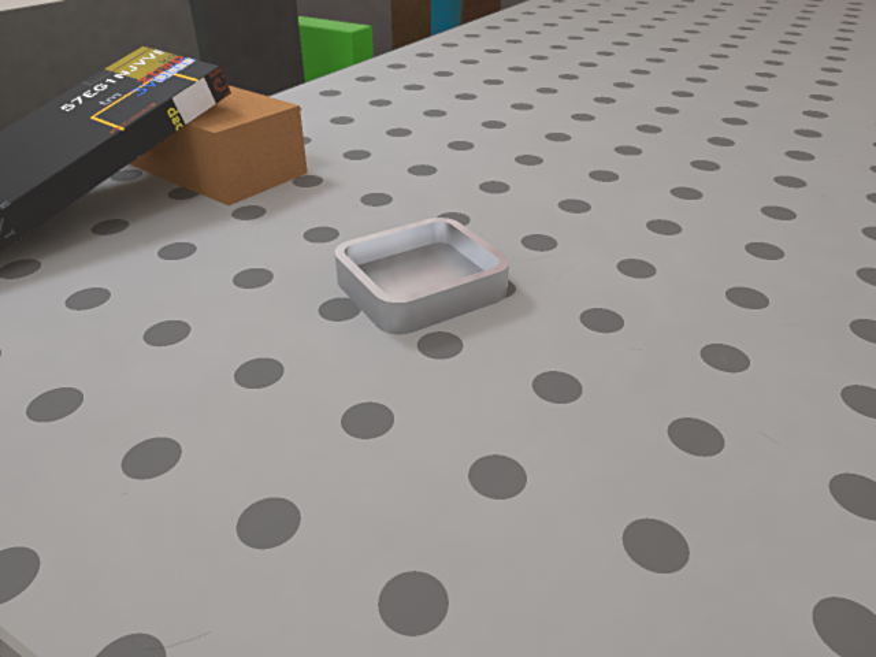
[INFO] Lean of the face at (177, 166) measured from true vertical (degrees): 0 deg
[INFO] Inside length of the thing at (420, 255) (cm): 6 centimeters
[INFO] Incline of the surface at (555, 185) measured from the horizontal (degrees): 0 deg
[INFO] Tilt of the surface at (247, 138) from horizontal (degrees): 90 deg
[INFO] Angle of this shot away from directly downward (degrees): 54 deg
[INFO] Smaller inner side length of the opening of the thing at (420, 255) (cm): 6 centimeters
